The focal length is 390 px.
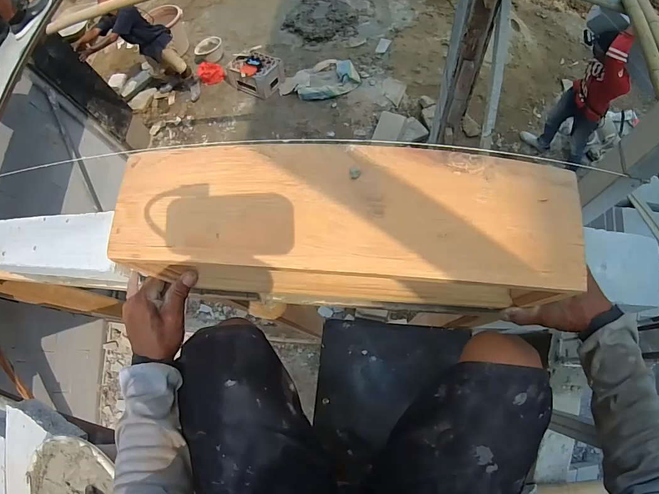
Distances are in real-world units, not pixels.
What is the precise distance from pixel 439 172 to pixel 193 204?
0.210 meters

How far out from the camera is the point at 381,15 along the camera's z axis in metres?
3.619

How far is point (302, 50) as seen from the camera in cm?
352.1

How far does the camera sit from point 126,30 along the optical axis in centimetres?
228.6

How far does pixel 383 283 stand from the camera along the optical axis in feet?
1.366

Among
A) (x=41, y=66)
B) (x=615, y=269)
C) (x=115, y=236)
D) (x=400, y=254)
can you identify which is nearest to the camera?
(x=400, y=254)

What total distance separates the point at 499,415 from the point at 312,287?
0.798 feet

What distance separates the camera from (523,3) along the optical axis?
131.00 inches

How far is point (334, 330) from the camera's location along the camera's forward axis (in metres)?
0.761

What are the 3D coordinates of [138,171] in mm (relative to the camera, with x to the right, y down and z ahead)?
(-182, -77, 334)

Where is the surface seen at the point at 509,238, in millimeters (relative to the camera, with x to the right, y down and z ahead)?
(144, -9, 286)

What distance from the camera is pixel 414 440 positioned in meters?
0.385

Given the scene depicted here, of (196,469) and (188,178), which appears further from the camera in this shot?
(196,469)

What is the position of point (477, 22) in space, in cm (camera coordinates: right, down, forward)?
(62.2, -96.2, 134.6)

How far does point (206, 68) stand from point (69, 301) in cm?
263.1

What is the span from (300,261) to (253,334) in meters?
0.176

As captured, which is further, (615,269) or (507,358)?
(615,269)

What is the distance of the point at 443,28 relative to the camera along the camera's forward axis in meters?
3.349

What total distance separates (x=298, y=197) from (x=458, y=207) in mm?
129

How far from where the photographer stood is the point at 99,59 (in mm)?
4061

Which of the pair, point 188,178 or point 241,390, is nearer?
point 188,178

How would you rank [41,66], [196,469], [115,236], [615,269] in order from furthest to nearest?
[41,66] → [615,269] → [196,469] → [115,236]

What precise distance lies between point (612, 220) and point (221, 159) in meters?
2.530
